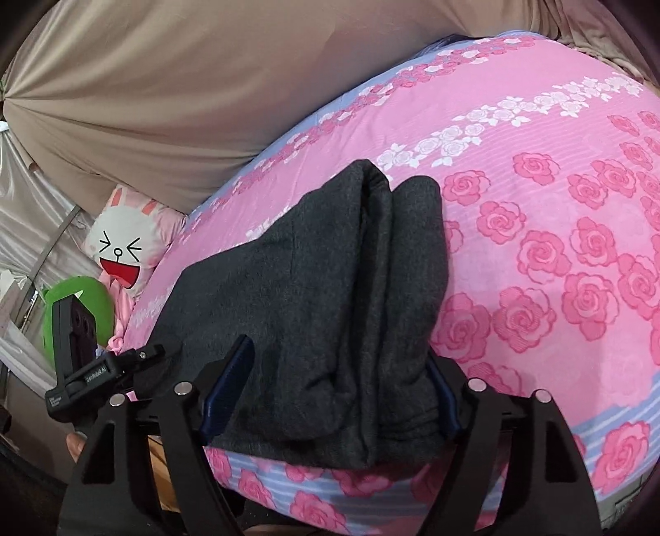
In the real scene, the pants at pixel (330, 288) and the tan curtain at pixel (165, 103) are separated by 632 millimeters, point to point.
The range from the camera to the pants at pixel (330, 288) is 110 millimeters.
Seen from the camera, the tan curtain at pixel (165, 103) lies at a depth of 402 millimeters.
Between point (228, 236) and point (538, 221), the object deeper in the scene is point (228, 236).
Of point (306, 355) and point (197, 258), nearest the camera position is point (306, 355).
In terms of distance to the camera, between point (312, 318) and point (503, 97) the larger belongs to point (503, 97).
Point (458, 174) appears at a camera distance of 155 millimeters.
